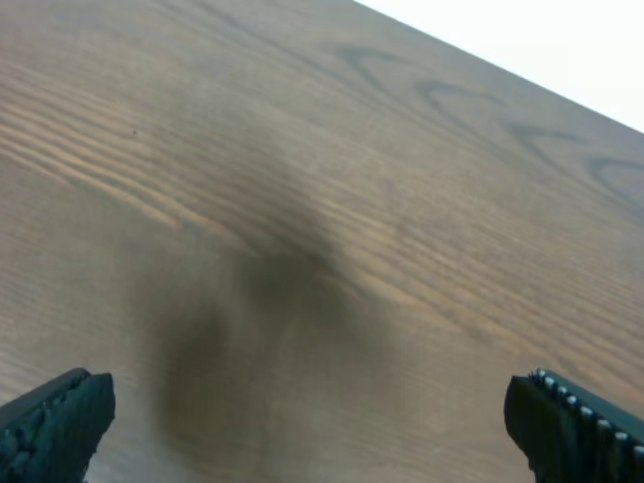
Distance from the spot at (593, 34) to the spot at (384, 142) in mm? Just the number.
273
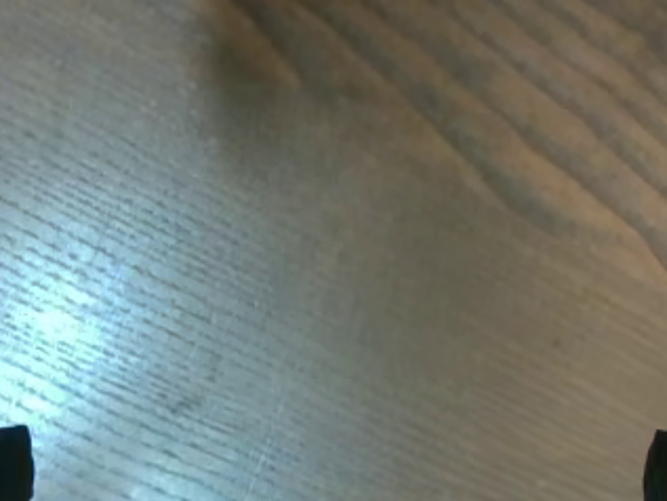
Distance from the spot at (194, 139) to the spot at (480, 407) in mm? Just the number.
135
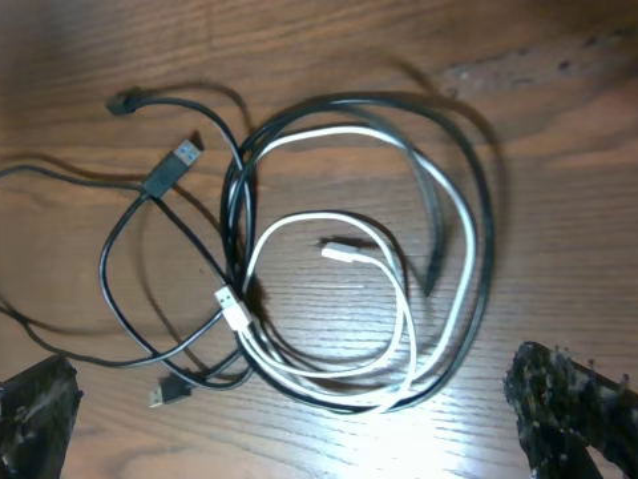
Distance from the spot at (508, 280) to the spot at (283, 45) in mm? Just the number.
167
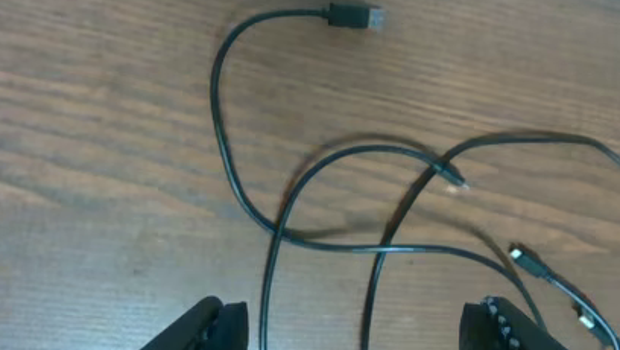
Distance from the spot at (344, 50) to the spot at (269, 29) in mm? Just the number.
51
